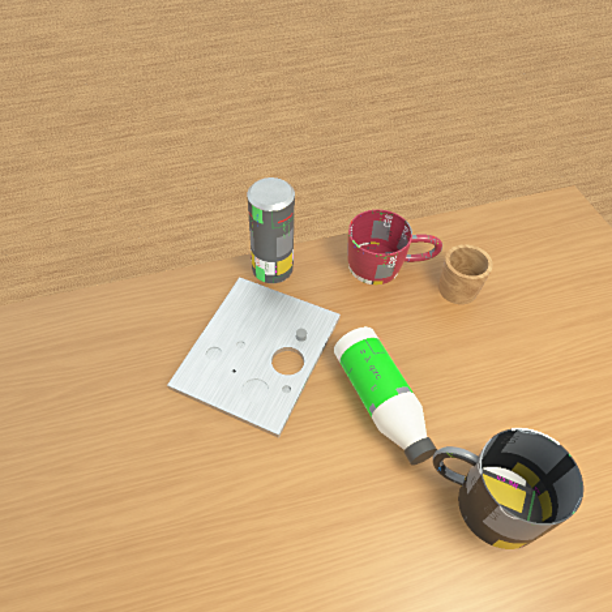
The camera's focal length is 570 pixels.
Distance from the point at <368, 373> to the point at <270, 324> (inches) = 6
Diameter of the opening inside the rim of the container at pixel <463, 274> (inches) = 2
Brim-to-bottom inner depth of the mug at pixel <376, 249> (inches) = 2
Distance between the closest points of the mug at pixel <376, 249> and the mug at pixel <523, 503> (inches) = 9
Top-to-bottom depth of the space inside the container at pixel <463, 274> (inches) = 2
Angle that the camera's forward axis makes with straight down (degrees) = 37
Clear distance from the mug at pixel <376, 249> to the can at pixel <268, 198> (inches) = 3
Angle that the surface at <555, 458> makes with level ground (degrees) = 89
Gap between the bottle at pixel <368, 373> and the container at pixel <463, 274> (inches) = 5
